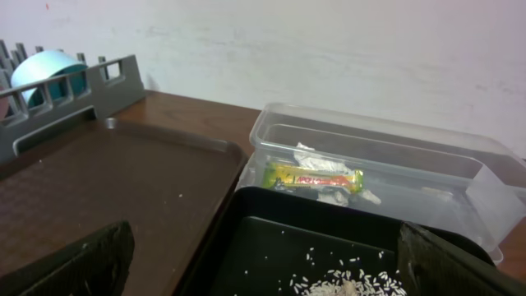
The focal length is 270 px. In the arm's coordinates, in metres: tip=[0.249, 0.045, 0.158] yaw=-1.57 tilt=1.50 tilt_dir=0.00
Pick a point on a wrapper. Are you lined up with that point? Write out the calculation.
Wrapper: at (312, 174)
Spot straight below the gripper: below the picture
Offset right in the picture ≈ 0.069 m
Offset up in the picture ≈ 0.207 m
Picture right, in the arm's axes = (cos(yaw), sin(yaw)) = (cos(-1.57), sin(-1.57)) = (0.001, -1.000)
Picture up, in the arm's axes = (-sin(yaw), cos(yaw)) = (1.000, 0.001)
Move = offset right × picture right + offset up × picture up = 0.069 × (0.001, -1.000) + 0.207 × (1.000, 0.001) = (0.207, -0.069) m
Goal = tip + move = (0.249, 0.045) + (0.207, -0.069) = (0.456, -0.024) m
Distance to move = √(0.207² + (-0.069)²) = 0.218 m
Lined up (within 0.02 m)? 0.218 ≥ 0.02, so no
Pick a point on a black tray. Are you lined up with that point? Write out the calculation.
Black tray: at (271, 222)
Spot straight below the gripper: below the picture
Offset right in the picture ≈ 0.021 m
Offset up in the picture ≈ 0.175 m
Picture right, in the arm's axes = (cos(yaw), sin(yaw)) = (cos(-1.57), sin(-1.57)) = (0.001, -1.000)
Picture up, in the arm's axes = (-sin(yaw), cos(yaw)) = (1.000, 0.001)
Move = offset right × picture right + offset up × picture up = 0.021 × (0.001, -1.000) + 0.175 × (1.000, 0.001) = (0.175, -0.021) m
Goal = tip + move = (0.249, 0.045) + (0.175, -0.021) = (0.424, 0.024) m
Distance to move = √(0.175² + (-0.021)²) = 0.176 m
Lined up (within 0.02 m)? 0.176 ≥ 0.02, so no
